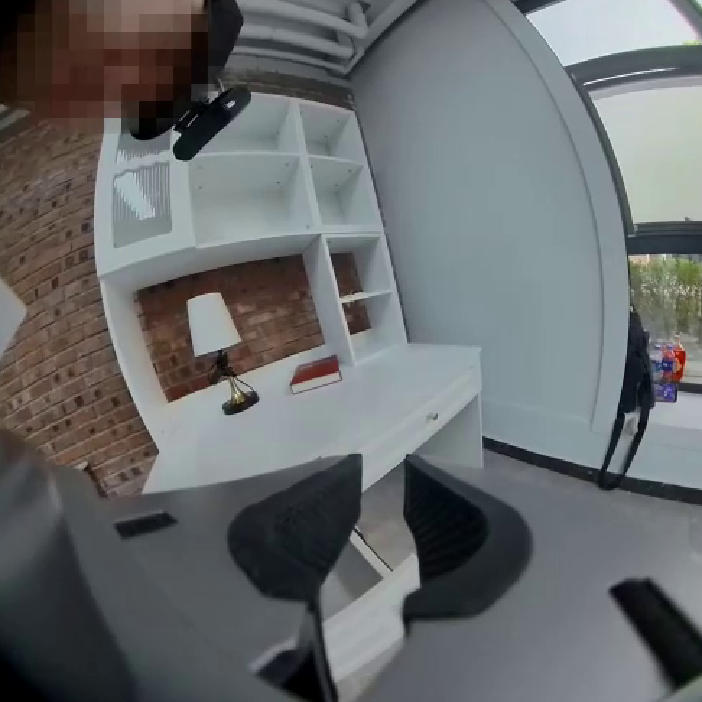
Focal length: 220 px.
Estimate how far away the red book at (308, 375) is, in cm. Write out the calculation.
True span ≈ 17.8 cm
Edge pixels: (290, 381), (338, 367)
Apparent span = √((338 - 290)² + (381 - 367)²) = 50 px
Distance = focal length · true span / apparent span = 220 · 17.8 / 50 = 78.3 cm
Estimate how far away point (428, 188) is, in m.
0.928
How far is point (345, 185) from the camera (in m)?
0.909
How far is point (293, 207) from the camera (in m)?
0.769
